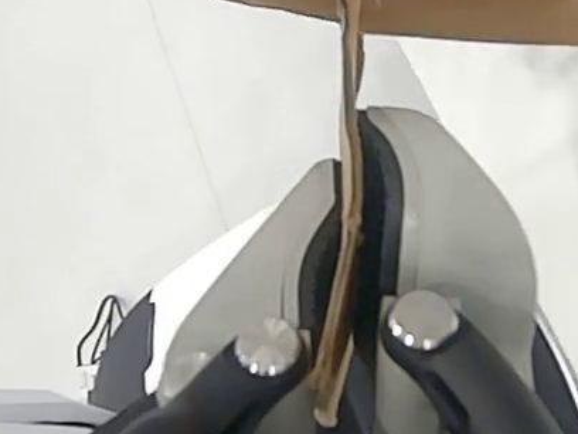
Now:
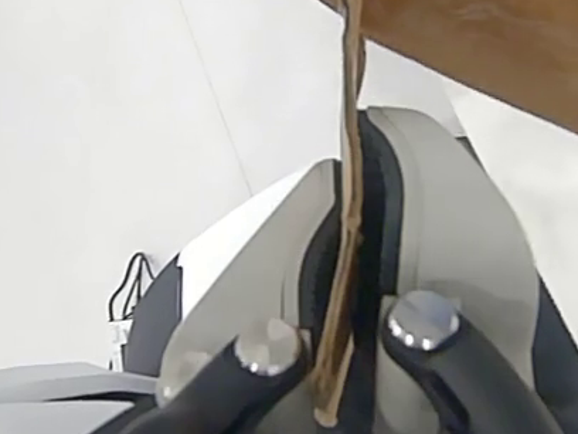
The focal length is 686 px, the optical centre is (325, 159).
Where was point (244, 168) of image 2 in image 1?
[221, 209]
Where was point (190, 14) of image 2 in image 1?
[171, 56]
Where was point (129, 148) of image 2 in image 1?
[105, 188]
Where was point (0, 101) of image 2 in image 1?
out of view
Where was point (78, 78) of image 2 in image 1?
[56, 118]
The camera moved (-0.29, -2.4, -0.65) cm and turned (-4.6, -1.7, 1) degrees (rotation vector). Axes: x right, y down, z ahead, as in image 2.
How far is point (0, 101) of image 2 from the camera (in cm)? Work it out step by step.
Match in image 1: out of view, so can't triangulate
Depth ≈ 208.6 cm
